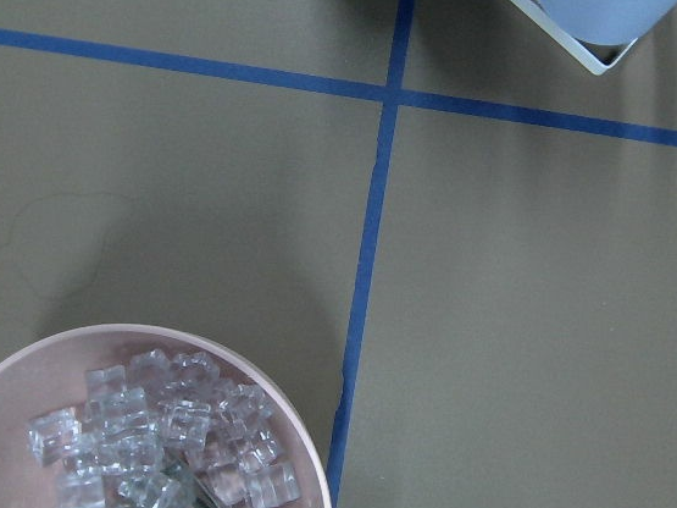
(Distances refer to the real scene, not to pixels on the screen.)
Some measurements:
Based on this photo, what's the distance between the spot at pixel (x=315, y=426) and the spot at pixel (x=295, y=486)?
4.2 cm
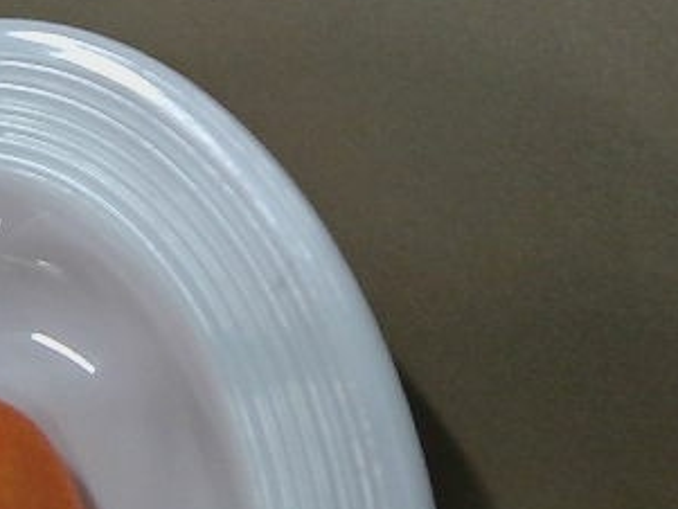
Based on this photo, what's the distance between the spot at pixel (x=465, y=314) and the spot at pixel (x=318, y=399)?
4.1 cm
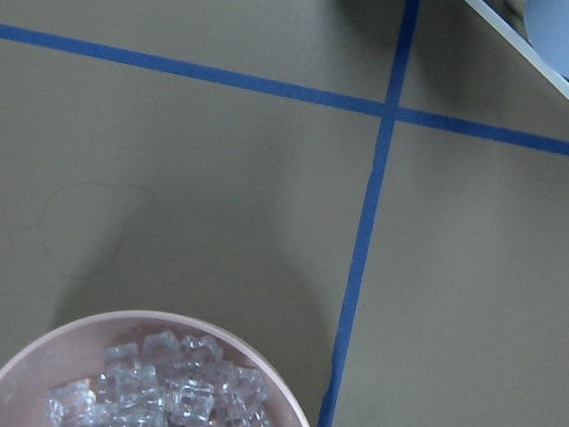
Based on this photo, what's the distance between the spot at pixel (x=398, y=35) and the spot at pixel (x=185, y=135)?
16.9 cm
